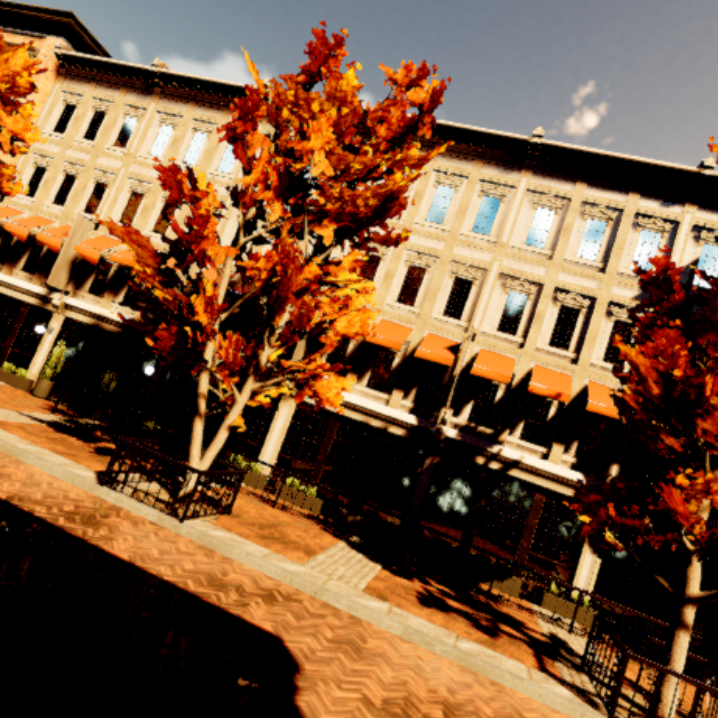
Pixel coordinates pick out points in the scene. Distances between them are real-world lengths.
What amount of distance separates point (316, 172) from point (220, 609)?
8.19 metres

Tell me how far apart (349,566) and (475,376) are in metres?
7.30

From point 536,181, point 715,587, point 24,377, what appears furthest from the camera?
point 24,377

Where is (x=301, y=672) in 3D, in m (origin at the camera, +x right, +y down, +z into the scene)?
(-0.69, 3.82, 6.08)

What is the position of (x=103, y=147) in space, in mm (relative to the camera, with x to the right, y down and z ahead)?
(-10375, -8633, 20618)

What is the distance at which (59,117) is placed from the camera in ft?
70.8

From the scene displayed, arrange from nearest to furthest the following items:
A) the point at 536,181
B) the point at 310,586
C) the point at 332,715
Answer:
the point at 332,715
the point at 310,586
the point at 536,181

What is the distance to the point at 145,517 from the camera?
9.65 metres

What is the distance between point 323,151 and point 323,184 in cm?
64

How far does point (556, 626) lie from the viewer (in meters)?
11.7

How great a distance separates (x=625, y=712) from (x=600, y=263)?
11.8 m

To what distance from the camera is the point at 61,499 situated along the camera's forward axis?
9.10 metres

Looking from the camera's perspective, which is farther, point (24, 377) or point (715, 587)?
point (24, 377)

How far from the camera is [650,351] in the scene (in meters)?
8.30

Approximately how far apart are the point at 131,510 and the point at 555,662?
8.53 meters

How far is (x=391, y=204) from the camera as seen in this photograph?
10821 millimetres

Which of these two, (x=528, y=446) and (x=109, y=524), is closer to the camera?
(x=109, y=524)

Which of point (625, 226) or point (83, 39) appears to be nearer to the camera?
point (625, 226)

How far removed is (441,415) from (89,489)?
954 centimetres

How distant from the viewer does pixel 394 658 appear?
7.36 meters

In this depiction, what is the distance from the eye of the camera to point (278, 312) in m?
10.6

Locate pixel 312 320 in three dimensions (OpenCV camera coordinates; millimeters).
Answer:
(-898, -762, 9771)

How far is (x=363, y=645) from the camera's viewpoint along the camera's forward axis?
7414 millimetres
